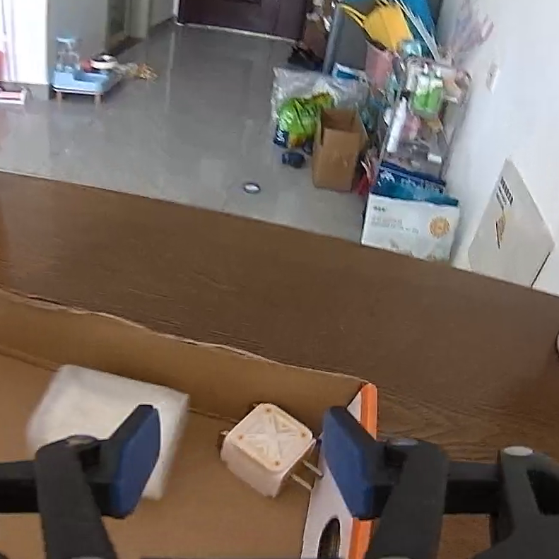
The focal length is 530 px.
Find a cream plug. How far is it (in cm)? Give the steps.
Location: (268, 449)
Edge pixels: (239, 480), (290, 415)
Span in pixels = √((290 − 239)² + (480 − 415)²) = 83 px
True span ≈ 4.9 cm
Depth = focal length × true span / span in pixels = 530 × 4.9 / 83 = 31.3 cm
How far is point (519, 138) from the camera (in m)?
1.190
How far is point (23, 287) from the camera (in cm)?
41.2
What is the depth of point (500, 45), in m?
1.397
